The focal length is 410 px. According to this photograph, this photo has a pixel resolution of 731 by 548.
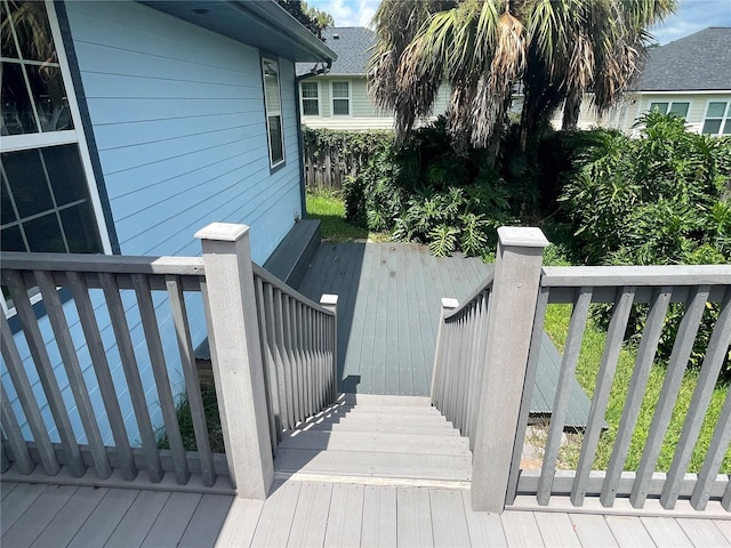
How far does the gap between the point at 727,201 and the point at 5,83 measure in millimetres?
5722

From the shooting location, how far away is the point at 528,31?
5.34 m

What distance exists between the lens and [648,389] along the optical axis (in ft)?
11.8

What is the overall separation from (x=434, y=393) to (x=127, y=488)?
92.4 inches

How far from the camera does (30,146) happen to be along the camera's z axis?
2037 mm

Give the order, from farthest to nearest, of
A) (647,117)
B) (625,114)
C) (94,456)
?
(625,114), (647,117), (94,456)

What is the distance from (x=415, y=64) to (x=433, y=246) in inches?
113

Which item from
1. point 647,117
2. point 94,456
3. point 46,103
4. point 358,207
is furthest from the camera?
point 358,207

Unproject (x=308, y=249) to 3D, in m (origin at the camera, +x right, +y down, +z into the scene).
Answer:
(-0.90, -0.39, 6.55)

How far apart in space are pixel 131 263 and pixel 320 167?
9.85 m

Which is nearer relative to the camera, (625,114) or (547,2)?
(547,2)

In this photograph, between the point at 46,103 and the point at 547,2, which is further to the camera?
the point at 547,2

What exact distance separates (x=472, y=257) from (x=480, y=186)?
123 centimetres

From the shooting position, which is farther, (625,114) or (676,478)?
(625,114)

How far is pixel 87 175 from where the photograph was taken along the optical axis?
7.92 ft

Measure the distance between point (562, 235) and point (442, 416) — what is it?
538 centimetres

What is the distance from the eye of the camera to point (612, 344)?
142 centimetres

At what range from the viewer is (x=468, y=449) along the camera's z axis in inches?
77.5

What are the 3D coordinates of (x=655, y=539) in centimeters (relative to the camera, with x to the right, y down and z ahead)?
(109, 100, 154)

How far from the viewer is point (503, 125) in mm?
6984

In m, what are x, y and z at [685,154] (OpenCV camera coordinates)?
(3.50, -1.30, 4.49)

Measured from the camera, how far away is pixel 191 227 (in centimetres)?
373

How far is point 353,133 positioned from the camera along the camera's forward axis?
10266mm
